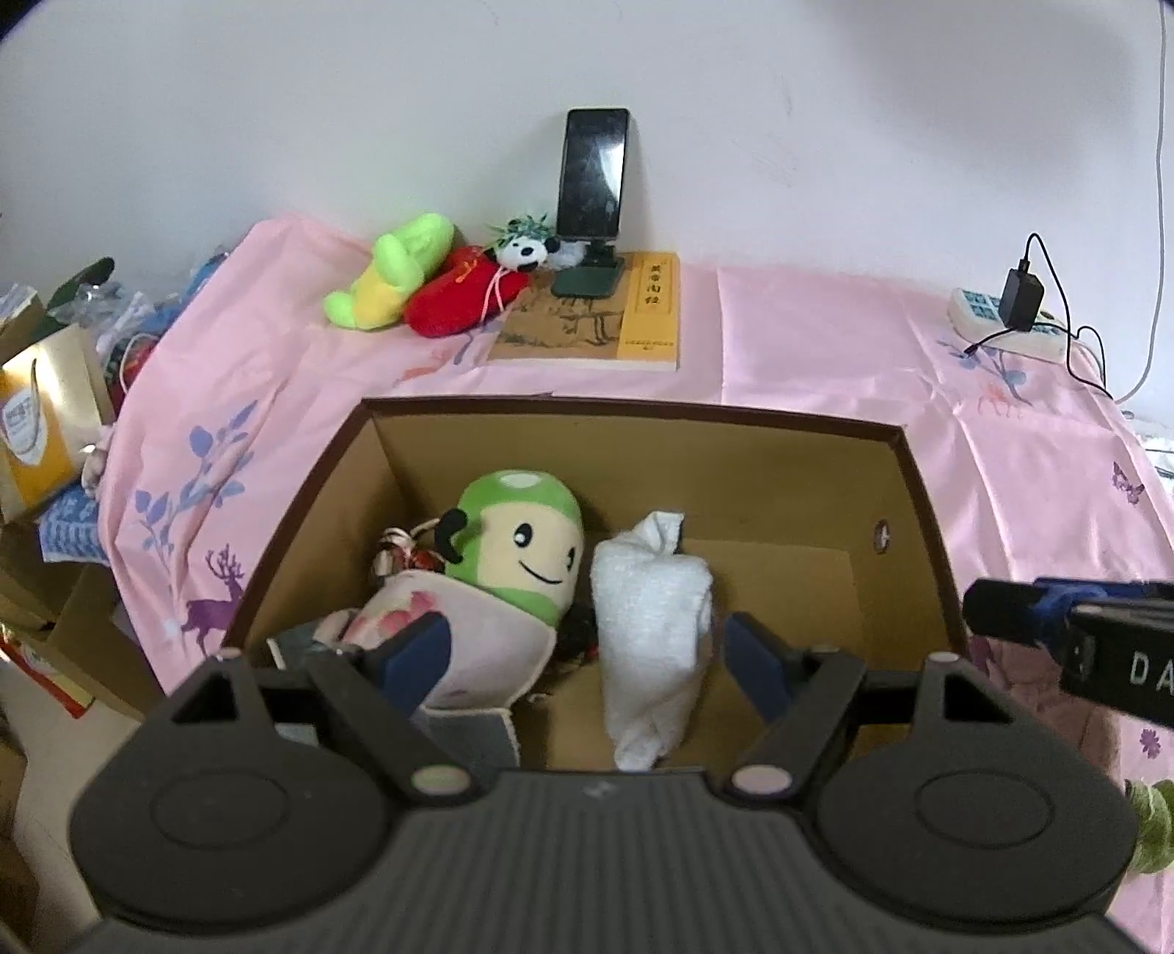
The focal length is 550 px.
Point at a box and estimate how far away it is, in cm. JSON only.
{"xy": [808, 518], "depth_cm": 33.4}
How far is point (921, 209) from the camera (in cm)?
53.8
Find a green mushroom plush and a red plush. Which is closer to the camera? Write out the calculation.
Green mushroom plush: at (511, 538), depth ≈ 27.8 cm
Red plush: at (458, 299), depth ≈ 55.9 cm
Comparison: 27.8 < 55.9
Closer to the camera: green mushroom plush
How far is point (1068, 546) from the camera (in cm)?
33.2
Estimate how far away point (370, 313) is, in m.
0.562
